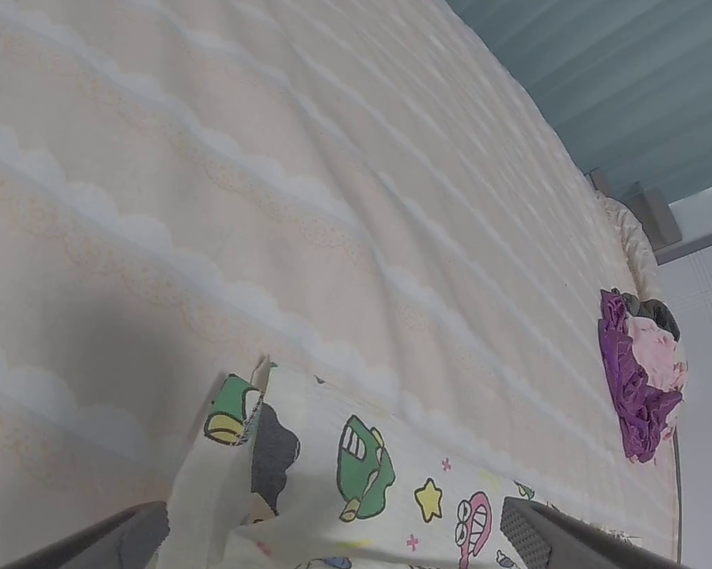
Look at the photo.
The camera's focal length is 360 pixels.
What's the spatial distance between the spot at (x=113, y=496) and the spot at (x=188, y=545), in mm? Format: JSON
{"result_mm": 33}

How far into the scene is the spot at (x=180, y=334), counting from the camera, in mm? Format: JSON
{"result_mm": 137}

What's the distance to the spot at (x=44, y=285) from the camera position, in mm? Format: JSON
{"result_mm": 108}

